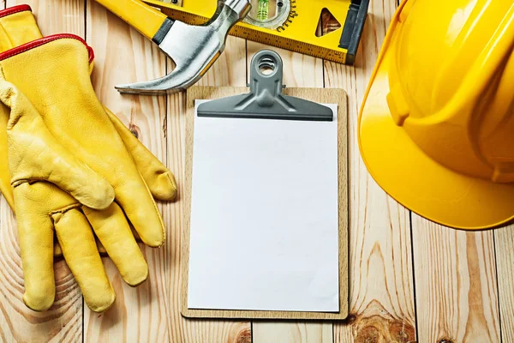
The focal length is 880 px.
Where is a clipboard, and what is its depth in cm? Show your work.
Position in the image: (270, 109)
Endpoints: (265, 50), (272, 317)
Span in the image = √((272 − 265)² + (317 − 50)²) = 267 px
True span ≈ 26.5 cm
Distance = focal length × true span / span in the image = 880 × 26.5 / 267 = 87.3 cm
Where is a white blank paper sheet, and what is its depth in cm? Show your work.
Position in the image: (265, 215)
Endpoints: (265, 119), (265, 309)
Span in the image = 309 − 119 = 190 px
True span ≈ 18.7 cm
Distance = focal length × true span / span in the image = 880 × 18.7 / 190 = 86.6 cm
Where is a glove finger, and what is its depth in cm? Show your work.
Position in the image: (35, 252)
Endpoints: (26, 183), (43, 309)
Span in the image = √((43 − 26)² + (309 − 183)²) = 127 px
True span ≈ 11.6 cm
Distance = focal length × true span / span in the image = 880 × 11.6 / 127 = 80.4 cm
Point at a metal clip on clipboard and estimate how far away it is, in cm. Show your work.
Position in the image: (265, 96)
Endpoints: (200, 105), (331, 110)
Span in the image = √((331 − 200)² + (110 − 105)²) = 131 px
True span ≈ 12.9 cm
Distance = focal length × true span / span in the image = 880 × 12.9 / 131 = 86.7 cm
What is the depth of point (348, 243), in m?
0.861
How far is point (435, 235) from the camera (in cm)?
87.0
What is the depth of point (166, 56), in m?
0.891
